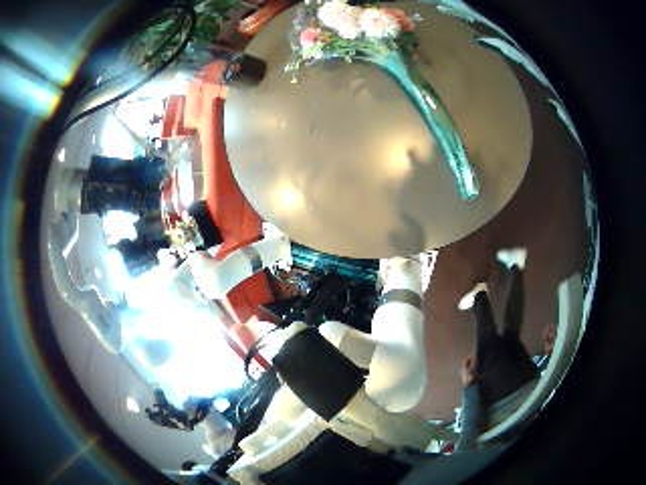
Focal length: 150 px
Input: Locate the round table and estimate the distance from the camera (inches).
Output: (344, 182), 12.1 in
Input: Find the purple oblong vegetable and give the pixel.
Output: not visible
